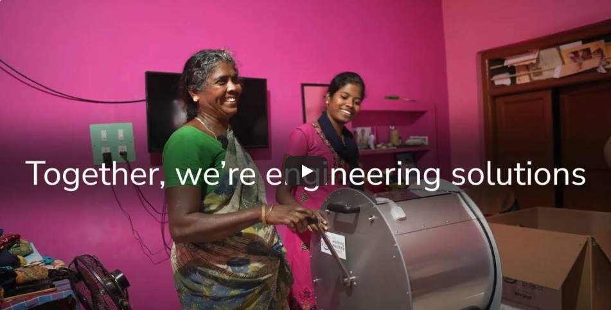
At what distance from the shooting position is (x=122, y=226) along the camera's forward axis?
94.8 inches

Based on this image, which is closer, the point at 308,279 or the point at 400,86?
the point at 308,279

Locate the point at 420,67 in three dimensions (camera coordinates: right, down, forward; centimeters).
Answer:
(112, -85, 404)

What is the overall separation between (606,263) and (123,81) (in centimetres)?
274

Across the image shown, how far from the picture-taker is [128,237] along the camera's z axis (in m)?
2.43

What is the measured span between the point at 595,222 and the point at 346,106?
1.74m

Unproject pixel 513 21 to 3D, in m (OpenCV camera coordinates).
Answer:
(1.83, -1.17, 3.64)

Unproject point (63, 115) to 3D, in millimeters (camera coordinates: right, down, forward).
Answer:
(-1321, -216, 2262)

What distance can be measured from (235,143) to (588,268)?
1.83 meters

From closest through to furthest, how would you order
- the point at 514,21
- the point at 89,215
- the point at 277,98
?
the point at 89,215, the point at 277,98, the point at 514,21

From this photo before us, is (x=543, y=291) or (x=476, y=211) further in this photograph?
(x=543, y=291)

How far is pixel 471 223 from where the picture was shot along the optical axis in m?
1.51

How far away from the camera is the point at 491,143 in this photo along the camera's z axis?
3934mm

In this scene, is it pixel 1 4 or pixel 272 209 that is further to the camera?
pixel 1 4

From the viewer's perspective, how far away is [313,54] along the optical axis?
10.6 ft

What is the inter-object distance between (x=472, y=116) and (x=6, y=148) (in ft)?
12.3

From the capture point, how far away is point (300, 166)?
1.96m

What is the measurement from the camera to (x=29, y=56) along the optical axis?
2.18m

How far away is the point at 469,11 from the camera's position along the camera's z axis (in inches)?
157

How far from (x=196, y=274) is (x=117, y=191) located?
59.8 inches

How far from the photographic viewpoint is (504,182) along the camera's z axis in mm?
3895

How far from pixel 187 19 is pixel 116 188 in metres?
1.14

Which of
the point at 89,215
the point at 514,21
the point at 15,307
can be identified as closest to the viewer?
the point at 15,307
